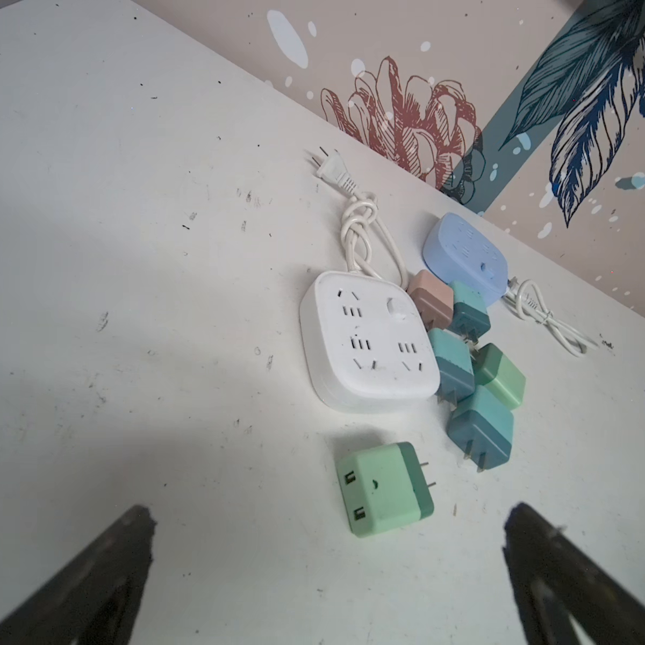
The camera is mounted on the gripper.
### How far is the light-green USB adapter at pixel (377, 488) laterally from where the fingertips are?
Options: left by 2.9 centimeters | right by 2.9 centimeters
right by 2.9 centimeters

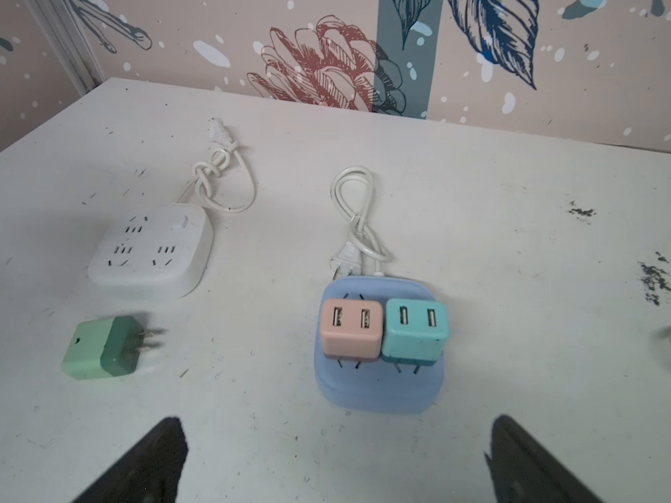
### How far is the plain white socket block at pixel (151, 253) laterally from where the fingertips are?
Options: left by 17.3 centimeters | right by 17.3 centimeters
left by 17.3 centimeters

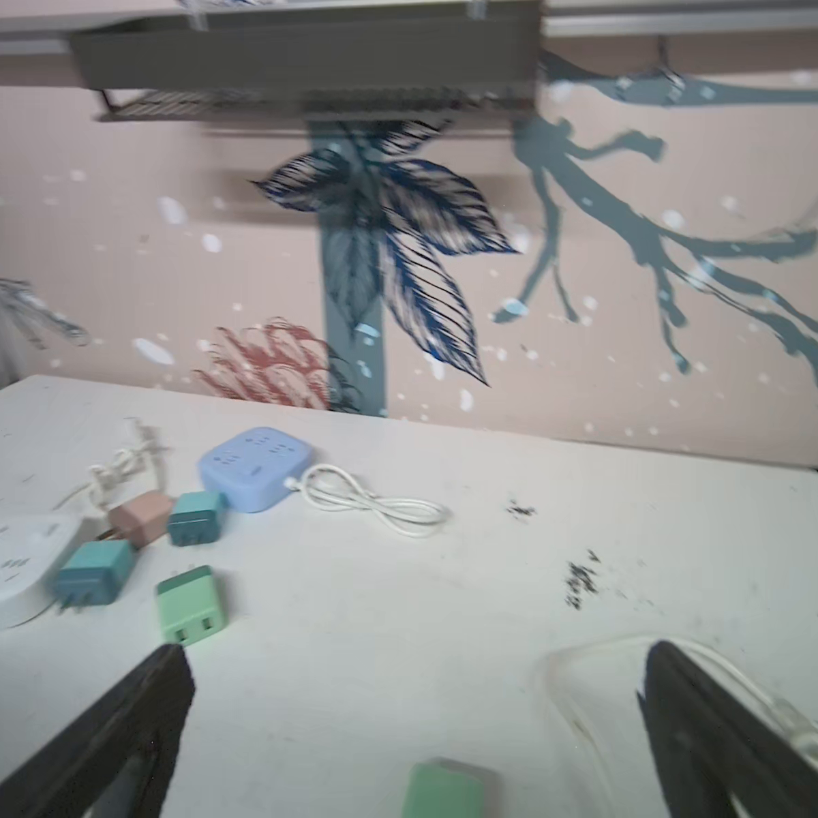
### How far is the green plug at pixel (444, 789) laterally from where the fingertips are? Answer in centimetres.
right by 1.7 centimeters

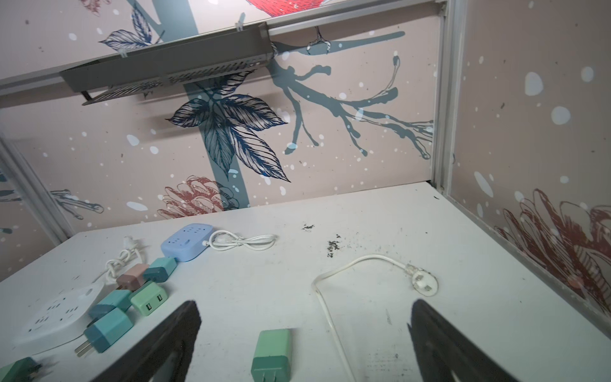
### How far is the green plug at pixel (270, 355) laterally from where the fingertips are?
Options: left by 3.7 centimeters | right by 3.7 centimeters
left by 3.7 centimeters

